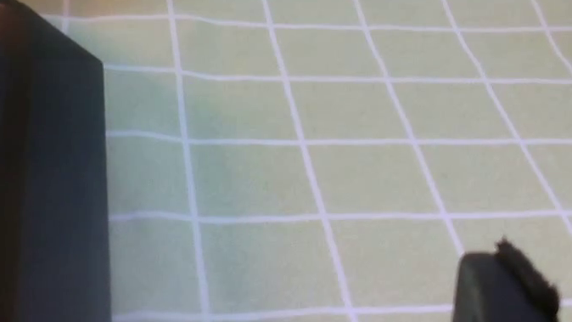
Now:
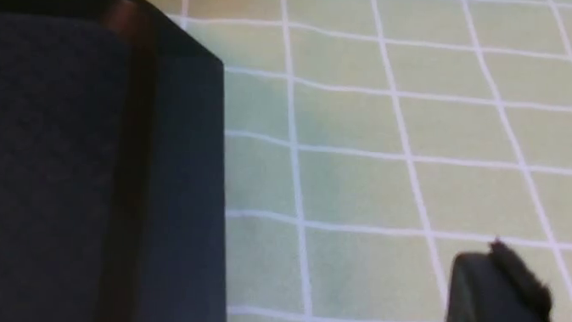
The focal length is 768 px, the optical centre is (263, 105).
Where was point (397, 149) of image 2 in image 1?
[290, 134]
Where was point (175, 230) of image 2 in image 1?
[56, 242]
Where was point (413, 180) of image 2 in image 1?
[307, 165]
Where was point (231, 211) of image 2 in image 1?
[119, 216]
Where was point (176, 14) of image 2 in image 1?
[57, 15]
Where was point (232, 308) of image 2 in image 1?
[124, 317]
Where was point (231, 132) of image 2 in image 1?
[117, 133]
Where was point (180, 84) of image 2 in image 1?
[58, 88]
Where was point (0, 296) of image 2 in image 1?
out of view
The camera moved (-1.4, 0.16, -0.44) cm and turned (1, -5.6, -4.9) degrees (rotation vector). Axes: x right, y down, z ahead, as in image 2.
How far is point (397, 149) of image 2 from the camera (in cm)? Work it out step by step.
In image 1: (290, 134)
Lens distortion: small
Corrected for the turn = (290, 134) rotated by (-1, 5.6, 4.9) degrees = (362, 153)
Disparity in x = 362 - 397 = -35 px
Pixels from centre = 362 - 263 = 99 px
Depth = (focal length × move right - pixels from centre × move ahead) / disparity = (768 × (-1.4) - 99 × (-0.44)) / (-35) = (-1075.2 - (-43.56)) / (-35) = -1031.64 / (-35) = 29.5 cm
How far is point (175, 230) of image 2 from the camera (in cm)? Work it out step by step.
In image 1: (56, 242)
Lens distortion: small
Corrected for the turn = (56, 242) rotated by (-1, 5.6, 4.9) degrees = (123, 238)
Disparity in x = 123 - 175 = -52 px
Pixels from centre = 123 - 263 = -140 px
Depth = (focal length × move right - pixels from centre × move ahead) / disparity = (768 × (-1.4) - (-140) × (-0.44)) / (-52) = (-1075.2 - 61.6) / (-52) = -1136.8 / (-52) = 21.9 cm
